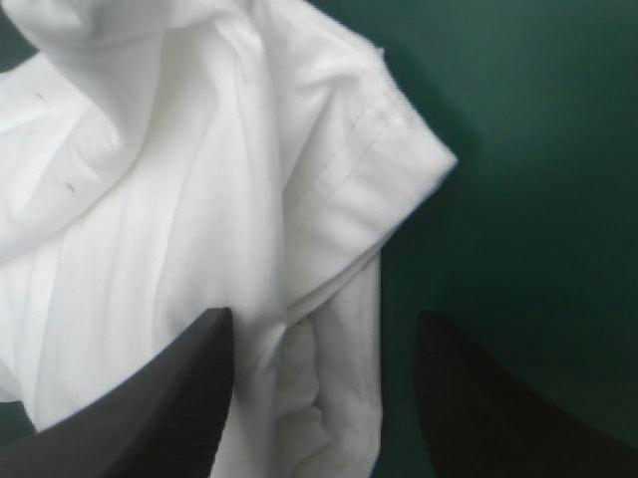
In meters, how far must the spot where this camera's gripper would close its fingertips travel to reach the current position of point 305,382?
0.03

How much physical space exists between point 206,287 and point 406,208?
0.06 meters

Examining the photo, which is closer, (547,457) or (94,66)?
(547,457)

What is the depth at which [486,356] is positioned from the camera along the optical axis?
0.10 m

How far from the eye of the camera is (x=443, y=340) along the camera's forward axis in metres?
0.10

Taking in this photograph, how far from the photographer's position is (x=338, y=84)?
11.9cm

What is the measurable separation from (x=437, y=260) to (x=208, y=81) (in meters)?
0.08

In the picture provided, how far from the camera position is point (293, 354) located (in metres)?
0.14

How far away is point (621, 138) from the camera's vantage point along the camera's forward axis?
0.10 metres

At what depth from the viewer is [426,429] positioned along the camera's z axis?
0.11 m

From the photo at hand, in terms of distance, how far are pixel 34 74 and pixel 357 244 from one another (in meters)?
0.13

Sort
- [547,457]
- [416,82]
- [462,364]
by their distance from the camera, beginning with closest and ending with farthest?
[547,457], [462,364], [416,82]

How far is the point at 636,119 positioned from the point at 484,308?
5.4 cm

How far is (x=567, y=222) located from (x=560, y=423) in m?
0.05

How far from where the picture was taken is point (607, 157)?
0.10 m

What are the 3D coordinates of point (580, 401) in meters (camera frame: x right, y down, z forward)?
(0.063, 0.044, 0.119)

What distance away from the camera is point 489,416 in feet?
0.25

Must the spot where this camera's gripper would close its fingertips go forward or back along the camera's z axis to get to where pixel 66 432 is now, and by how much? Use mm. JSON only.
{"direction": "back", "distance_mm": 54}

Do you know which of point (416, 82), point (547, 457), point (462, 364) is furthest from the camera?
point (416, 82)

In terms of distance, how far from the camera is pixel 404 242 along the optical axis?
13.1 cm

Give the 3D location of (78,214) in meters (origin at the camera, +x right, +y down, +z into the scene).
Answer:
(-0.077, 0.000, 0.159)

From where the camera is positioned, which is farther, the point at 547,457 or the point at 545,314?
the point at 545,314

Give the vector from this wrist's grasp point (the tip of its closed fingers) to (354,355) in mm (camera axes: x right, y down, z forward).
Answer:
(9, 7, 16)

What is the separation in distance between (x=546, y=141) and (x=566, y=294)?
3.5 cm

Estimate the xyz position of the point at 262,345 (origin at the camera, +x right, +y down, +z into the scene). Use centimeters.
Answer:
(-1.4, 3.3, 12.6)

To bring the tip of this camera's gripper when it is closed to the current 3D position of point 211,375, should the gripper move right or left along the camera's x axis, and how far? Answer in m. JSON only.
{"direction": "left", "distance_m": 0.023}
